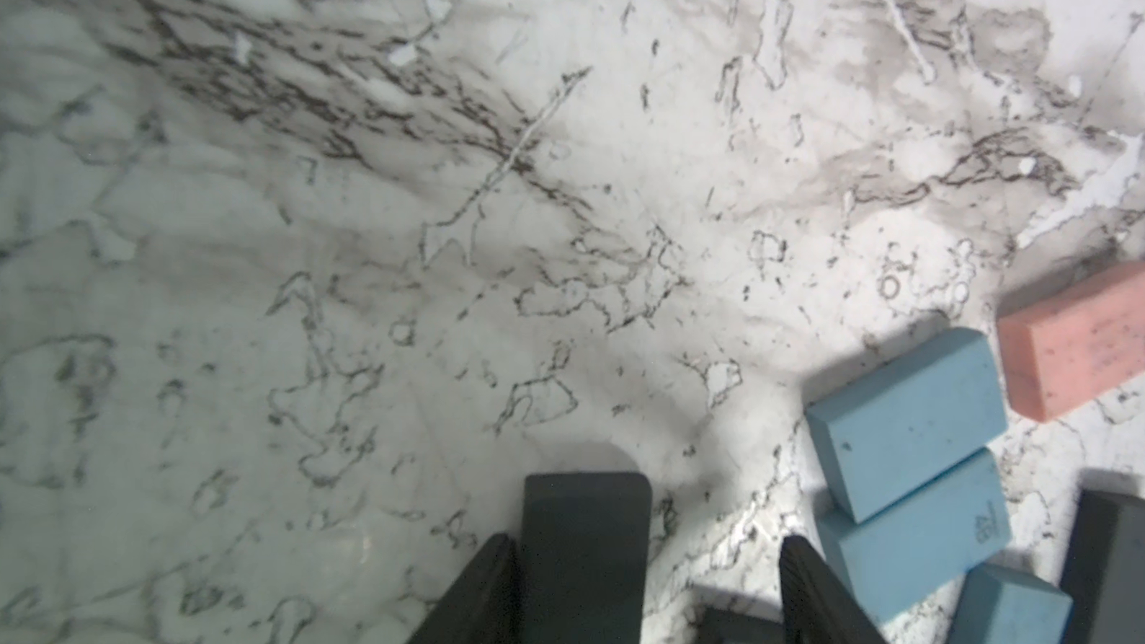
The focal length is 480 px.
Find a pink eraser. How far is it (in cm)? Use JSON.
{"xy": [1082, 340], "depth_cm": 11.3}
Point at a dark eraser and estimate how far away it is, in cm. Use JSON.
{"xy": [1121, 533], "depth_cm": 12.0}
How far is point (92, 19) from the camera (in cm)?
6.8
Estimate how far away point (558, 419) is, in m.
0.091
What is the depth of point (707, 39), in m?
0.090
